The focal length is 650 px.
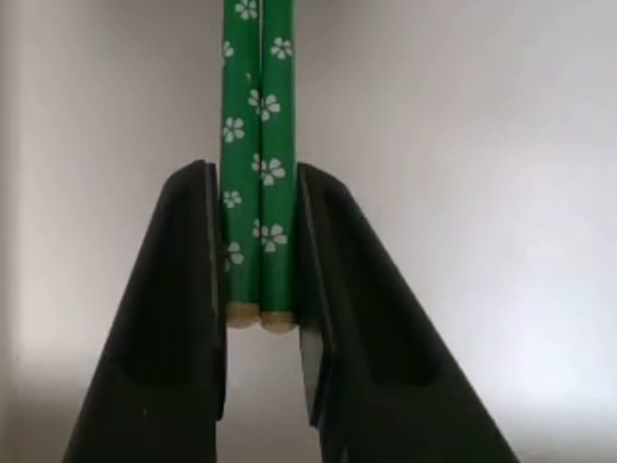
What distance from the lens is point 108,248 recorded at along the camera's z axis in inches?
9.48

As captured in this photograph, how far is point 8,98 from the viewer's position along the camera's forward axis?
0.740ft

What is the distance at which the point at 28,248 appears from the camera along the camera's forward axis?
243mm

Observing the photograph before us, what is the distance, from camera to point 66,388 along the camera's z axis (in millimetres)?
269

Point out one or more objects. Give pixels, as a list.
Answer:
- chopsticks (260, 82)

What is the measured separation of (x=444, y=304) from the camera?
0.820 ft
